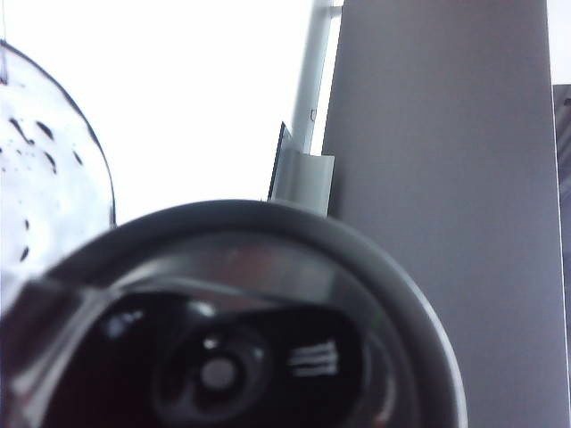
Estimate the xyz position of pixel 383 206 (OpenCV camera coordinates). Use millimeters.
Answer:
(127, -9, 558)

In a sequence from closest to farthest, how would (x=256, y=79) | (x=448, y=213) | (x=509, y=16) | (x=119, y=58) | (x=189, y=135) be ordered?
(x=119, y=58), (x=189, y=135), (x=256, y=79), (x=448, y=213), (x=509, y=16)

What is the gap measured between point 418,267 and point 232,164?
0.277m

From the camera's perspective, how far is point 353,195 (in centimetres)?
57.6

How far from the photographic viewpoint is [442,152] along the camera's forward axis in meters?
0.558

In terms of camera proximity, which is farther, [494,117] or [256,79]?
[494,117]

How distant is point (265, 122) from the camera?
46.9 cm

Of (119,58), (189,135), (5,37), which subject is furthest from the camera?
(189,135)

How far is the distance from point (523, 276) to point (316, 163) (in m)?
0.294

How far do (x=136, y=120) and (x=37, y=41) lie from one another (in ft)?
0.249

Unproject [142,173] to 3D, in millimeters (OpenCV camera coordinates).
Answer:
(-98, -26, 268)

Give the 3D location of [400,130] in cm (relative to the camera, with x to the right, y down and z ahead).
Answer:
(15.8, -11.9, 58.7)

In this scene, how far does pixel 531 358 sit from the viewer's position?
451 millimetres

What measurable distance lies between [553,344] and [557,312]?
3.6cm

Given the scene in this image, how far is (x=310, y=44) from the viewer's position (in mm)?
625

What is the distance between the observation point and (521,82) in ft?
1.826

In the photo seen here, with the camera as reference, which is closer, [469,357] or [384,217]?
[469,357]

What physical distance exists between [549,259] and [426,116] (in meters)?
0.245

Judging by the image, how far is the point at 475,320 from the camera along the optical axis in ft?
1.570

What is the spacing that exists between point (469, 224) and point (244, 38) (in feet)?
1.149

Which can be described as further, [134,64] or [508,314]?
[508,314]

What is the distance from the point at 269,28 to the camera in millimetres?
472

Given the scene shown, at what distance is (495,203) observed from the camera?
0.516 m
